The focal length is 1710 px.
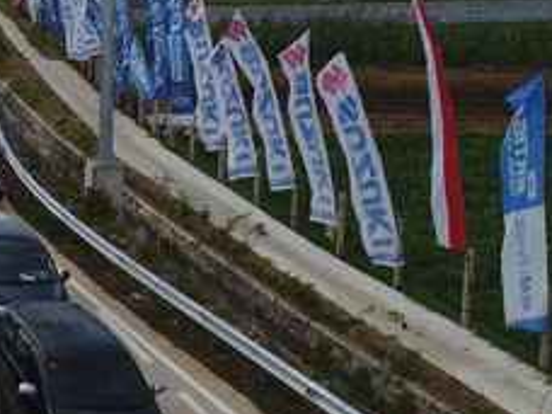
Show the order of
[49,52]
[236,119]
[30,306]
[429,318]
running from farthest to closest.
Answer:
[49,52], [236,119], [429,318], [30,306]

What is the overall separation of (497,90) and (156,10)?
14637 mm

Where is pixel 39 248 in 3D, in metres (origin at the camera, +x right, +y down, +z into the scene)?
(-3.70, 0.65, 26.81)

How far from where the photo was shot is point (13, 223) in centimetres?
2848

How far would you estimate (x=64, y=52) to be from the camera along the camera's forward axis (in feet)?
198

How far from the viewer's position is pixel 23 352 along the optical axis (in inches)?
818

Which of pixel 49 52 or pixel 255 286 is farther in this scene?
pixel 49 52

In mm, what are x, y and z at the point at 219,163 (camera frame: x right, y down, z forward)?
(-1325, -1018, 40191)

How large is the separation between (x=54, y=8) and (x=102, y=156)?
29028 millimetres

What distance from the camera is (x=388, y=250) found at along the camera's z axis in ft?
91.7

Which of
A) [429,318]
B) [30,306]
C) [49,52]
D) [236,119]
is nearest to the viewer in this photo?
[30,306]

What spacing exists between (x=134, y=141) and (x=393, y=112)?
817 centimetres

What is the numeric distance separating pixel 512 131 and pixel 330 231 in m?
9.84

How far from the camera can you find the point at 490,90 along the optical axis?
53678 millimetres

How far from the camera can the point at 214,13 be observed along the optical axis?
73.2 metres

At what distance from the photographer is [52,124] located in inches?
1789

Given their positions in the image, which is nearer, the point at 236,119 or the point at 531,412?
the point at 531,412

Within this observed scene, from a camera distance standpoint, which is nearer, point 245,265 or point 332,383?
point 332,383

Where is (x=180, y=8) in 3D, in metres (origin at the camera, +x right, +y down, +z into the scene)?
(-2.31, -4.83, 41.70)

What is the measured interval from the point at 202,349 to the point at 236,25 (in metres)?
11.3

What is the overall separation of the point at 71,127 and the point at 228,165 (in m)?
9.82

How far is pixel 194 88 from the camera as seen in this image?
4265 centimetres

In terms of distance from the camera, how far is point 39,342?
2043 centimetres
